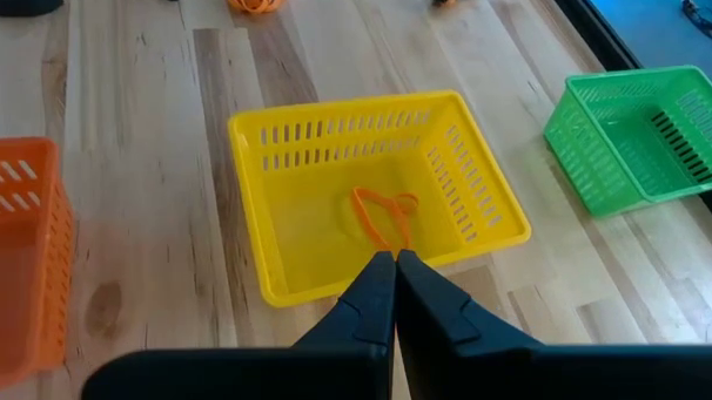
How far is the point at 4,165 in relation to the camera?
19.1 centimetres

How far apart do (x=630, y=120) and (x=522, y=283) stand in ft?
0.729

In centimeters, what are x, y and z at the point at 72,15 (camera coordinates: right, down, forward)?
(-22.2, -14.4, 30.0)

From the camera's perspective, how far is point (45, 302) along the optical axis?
0.538 ft

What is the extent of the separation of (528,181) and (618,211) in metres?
0.067

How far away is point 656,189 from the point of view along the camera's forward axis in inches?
12.83

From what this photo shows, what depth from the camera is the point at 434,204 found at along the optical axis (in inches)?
10.86

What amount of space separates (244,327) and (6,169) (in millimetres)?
145

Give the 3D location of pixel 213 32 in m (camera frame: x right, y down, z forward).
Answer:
(-0.119, -0.140, 0.320)

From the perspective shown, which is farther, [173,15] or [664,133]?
[664,133]

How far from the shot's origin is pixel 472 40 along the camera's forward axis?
0.382 m

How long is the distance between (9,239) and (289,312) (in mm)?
160

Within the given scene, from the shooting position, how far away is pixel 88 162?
0.807 feet

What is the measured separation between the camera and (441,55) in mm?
362

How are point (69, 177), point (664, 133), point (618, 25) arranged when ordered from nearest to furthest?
point (69, 177) → point (664, 133) → point (618, 25)

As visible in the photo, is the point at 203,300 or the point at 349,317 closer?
the point at 349,317

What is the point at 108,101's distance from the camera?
27.0cm

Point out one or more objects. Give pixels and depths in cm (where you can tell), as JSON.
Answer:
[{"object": "orange rubber band", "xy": [383, 214]}, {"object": "yellow basket", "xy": [333, 168], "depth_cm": 27.3}]
